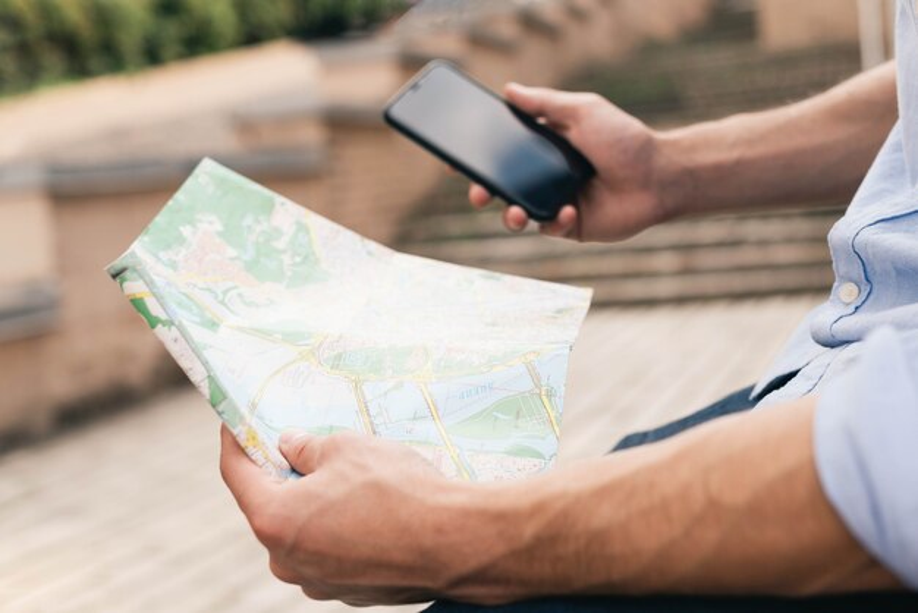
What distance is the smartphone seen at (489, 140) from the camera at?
1.099 meters
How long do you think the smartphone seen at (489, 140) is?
0.130 meters
